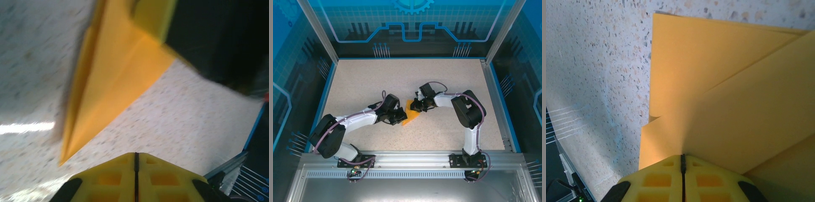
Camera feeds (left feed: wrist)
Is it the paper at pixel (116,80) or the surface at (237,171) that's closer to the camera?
The paper at pixel (116,80)
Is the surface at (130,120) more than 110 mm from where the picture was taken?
Yes
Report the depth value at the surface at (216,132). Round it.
33 cm
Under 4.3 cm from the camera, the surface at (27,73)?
No
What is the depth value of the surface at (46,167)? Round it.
13 cm
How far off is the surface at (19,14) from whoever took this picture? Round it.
9 cm
